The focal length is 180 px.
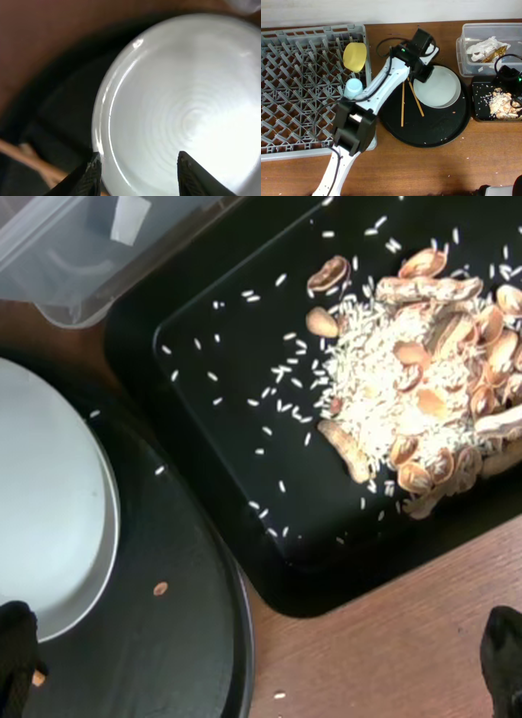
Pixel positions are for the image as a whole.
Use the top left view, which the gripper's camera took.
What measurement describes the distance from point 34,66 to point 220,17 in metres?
0.200

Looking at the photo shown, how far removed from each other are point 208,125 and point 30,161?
6.90 inches

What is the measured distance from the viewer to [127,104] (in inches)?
6.89

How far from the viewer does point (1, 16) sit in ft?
0.579

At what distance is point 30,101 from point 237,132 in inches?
8.19

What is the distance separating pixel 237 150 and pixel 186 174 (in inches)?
5.63

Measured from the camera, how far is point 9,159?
0.166 m

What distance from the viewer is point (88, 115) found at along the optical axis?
6.84 inches

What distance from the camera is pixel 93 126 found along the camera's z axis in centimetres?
16.7

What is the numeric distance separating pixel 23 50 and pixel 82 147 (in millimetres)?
110

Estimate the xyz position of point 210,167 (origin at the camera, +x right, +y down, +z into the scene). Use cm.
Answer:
(8.5, 7.3, 18.0)

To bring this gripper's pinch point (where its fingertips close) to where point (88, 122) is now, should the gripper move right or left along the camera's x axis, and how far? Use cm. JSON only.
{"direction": "left", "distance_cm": 4.6}

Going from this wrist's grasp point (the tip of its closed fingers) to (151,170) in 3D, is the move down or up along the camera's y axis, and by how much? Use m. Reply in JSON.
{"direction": "down", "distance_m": 0.039}

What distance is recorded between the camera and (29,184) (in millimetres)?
168

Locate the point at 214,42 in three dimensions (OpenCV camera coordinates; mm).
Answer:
(84, -56, 172)

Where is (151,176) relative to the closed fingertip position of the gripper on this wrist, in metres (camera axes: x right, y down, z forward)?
(0.016, 0.044, 0.080)

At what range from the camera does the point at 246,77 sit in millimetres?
180

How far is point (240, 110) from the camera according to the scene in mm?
183

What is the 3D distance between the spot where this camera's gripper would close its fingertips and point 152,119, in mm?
85

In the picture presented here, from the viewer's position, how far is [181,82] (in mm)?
180

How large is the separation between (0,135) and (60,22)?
0.120m

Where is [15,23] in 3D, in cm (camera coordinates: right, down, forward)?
(-11.1, -7.3, 17.7)
